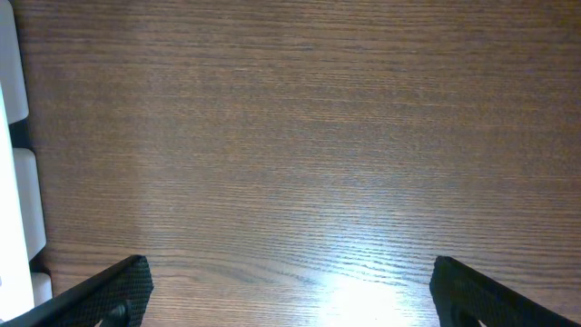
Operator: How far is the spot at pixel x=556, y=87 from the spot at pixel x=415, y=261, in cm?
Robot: around 16.6 cm
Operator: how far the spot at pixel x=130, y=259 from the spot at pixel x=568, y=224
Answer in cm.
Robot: around 31.1 cm
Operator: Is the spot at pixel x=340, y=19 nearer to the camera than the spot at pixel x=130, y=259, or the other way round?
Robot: the spot at pixel x=130, y=259
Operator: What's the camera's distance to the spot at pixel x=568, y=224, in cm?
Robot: around 23.5 cm
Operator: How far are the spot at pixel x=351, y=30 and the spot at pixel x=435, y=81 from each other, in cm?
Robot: around 7.1 cm
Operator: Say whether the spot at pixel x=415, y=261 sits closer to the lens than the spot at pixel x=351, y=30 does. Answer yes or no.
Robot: no
